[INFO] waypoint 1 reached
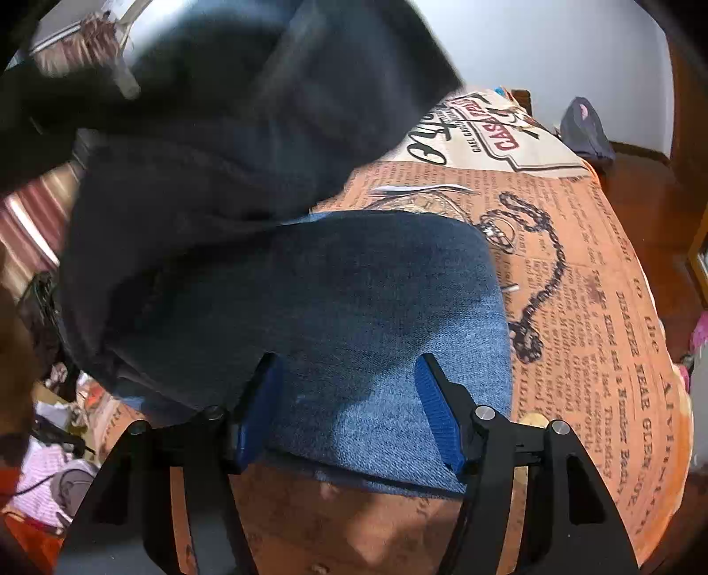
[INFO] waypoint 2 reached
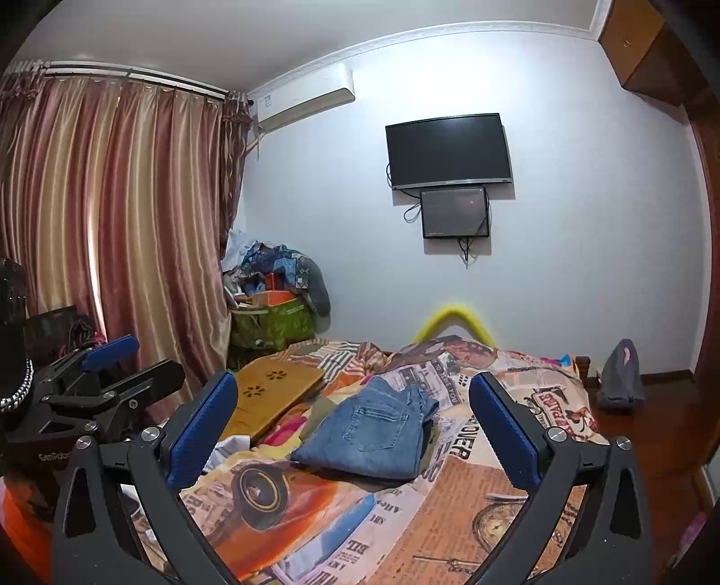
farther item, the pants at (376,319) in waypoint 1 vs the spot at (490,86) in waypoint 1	the spot at (490,86) in waypoint 1
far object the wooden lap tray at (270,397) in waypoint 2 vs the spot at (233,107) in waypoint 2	the spot at (233,107) in waypoint 2
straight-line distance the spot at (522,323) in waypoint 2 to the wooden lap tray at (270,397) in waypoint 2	1.443m
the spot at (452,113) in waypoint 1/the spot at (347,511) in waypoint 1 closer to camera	the spot at (347,511) in waypoint 1
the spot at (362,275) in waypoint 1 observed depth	0.161m
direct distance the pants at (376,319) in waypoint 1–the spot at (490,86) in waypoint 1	1.647m
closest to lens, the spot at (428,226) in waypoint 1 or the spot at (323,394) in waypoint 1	the spot at (323,394) in waypoint 1
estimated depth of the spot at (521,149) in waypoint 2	1.237m
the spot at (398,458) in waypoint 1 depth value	0.094m
